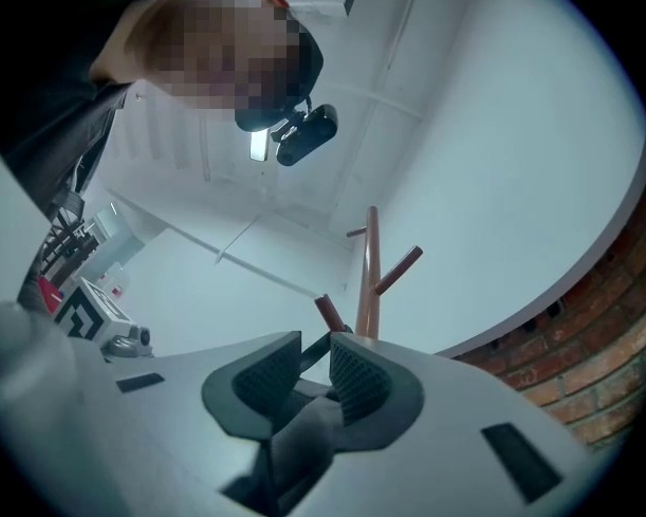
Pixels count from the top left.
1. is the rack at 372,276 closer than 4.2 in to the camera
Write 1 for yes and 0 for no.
0
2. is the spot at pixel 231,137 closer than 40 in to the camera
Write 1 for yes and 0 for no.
0
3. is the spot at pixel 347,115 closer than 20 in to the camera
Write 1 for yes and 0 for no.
0
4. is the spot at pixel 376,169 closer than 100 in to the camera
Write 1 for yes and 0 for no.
1
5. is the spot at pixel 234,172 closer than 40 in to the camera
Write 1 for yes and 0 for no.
0
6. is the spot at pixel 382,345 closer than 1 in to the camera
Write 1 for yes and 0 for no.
0
